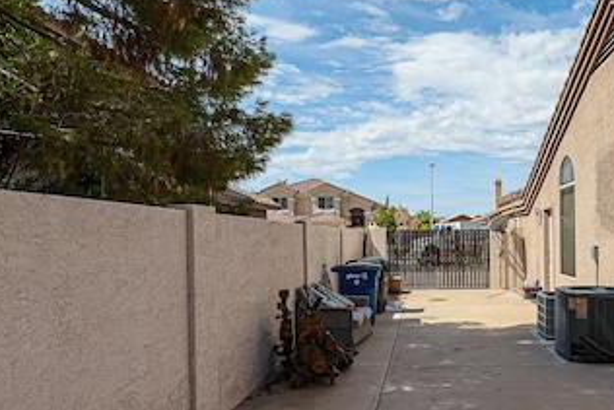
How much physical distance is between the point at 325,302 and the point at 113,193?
10.6 feet

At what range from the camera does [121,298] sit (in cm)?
420

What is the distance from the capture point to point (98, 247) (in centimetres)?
398

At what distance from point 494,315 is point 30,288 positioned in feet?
37.1

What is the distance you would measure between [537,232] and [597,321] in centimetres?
828

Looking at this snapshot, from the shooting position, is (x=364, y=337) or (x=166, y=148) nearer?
(x=166, y=148)

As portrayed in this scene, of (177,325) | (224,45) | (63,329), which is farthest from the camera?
(224,45)

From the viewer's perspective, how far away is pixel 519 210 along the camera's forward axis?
1795 cm

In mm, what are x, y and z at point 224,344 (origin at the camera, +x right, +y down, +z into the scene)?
(-794, 1449, 6088)

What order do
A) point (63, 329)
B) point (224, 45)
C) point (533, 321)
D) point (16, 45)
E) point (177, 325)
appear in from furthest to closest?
point (533, 321) → point (224, 45) → point (16, 45) → point (177, 325) → point (63, 329)

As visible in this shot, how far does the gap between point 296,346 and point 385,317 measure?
637 cm

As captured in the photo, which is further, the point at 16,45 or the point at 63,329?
the point at 16,45

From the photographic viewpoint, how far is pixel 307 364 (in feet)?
23.3

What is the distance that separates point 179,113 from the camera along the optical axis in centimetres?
798

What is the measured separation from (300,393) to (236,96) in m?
4.95

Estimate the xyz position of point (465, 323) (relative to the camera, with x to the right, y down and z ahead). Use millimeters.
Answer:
(3424, 2564, 11791)

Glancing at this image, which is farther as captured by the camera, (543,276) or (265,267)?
(543,276)

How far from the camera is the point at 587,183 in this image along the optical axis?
10.6m

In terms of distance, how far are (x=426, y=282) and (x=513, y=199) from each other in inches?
183

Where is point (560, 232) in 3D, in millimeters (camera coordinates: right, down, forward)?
(6048, 645, 12737)

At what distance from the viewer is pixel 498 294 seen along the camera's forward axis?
17.4 metres

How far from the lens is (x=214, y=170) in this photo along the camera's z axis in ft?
29.8

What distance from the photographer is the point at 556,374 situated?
7.06m
